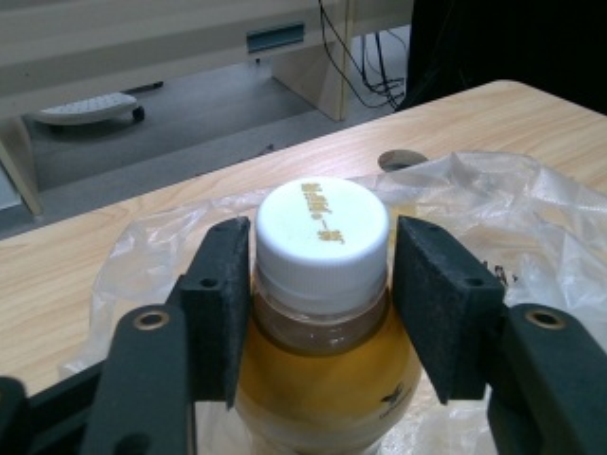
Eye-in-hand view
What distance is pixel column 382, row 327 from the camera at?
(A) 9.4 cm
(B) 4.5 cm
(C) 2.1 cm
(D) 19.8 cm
A
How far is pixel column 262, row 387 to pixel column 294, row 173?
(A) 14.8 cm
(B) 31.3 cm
B
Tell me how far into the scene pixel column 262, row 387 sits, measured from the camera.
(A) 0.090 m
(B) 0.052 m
A
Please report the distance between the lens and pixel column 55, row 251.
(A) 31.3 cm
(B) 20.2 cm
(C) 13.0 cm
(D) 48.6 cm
A
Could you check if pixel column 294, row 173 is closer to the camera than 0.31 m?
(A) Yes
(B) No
B
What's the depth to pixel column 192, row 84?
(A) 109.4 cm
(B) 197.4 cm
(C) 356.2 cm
B
